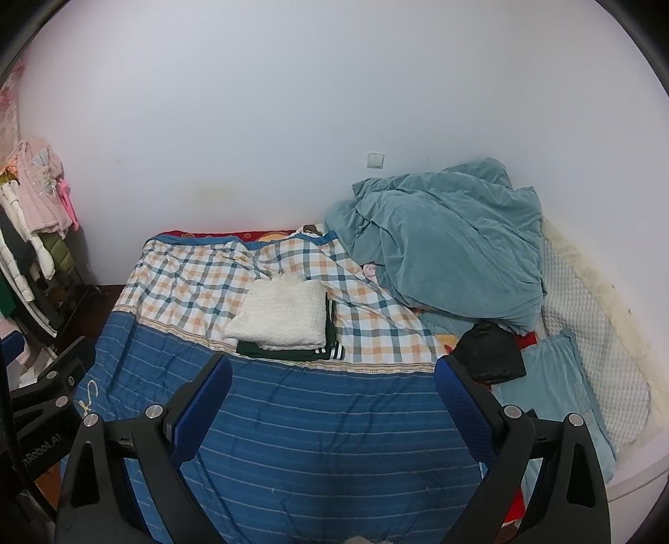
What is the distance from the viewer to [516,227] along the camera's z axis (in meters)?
0.85

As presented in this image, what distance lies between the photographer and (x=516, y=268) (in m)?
0.81

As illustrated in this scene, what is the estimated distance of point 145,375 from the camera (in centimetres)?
73.1

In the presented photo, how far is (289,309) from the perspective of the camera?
85.2cm

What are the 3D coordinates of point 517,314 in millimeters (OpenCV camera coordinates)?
(693, 117, 790)

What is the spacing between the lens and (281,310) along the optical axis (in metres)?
0.85

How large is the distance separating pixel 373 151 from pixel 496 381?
1.10 meters

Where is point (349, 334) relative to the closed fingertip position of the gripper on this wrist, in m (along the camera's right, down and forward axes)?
(0.056, 0.151, 0.812)

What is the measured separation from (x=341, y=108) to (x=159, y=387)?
4.391 feet

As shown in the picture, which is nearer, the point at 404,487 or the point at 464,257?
the point at 404,487

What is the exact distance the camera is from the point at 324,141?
105.5 cm

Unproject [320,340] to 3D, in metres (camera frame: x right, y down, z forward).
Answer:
(-0.043, 0.178, 0.797)

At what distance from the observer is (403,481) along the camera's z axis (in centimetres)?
54.9

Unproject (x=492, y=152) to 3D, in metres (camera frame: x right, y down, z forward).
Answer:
(0.793, -0.659, 0.988)

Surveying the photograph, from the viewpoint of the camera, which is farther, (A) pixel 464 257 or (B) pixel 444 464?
(A) pixel 464 257

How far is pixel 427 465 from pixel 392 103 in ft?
4.46

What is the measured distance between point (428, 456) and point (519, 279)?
0.70 meters

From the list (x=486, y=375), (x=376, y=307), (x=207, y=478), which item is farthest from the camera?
(x=376, y=307)

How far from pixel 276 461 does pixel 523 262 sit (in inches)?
43.19

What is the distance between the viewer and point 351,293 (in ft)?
3.54

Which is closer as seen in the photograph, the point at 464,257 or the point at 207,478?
the point at 207,478

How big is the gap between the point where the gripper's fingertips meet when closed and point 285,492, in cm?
67.8

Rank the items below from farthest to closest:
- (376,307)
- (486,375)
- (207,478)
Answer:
(376,307) > (486,375) > (207,478)

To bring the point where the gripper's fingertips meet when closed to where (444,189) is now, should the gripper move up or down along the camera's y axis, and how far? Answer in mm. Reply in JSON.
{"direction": "up", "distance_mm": 442}

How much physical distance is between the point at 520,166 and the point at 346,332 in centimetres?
124.5

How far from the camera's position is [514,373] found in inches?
28.31

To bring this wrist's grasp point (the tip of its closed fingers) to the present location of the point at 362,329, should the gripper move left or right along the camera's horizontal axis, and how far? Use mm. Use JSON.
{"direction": "right", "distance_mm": 106}
